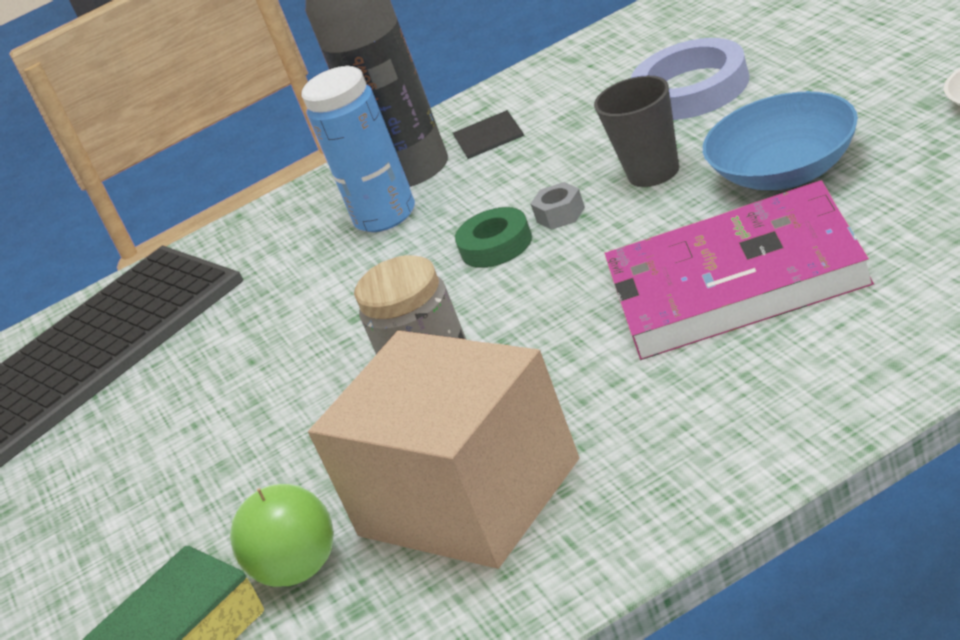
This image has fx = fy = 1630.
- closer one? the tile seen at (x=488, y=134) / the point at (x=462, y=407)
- the point at (x=462, y=407)
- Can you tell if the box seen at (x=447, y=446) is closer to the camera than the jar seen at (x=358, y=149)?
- yes
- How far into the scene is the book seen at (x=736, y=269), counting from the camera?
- 122.9cm
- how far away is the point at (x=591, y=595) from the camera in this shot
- 103.2cm
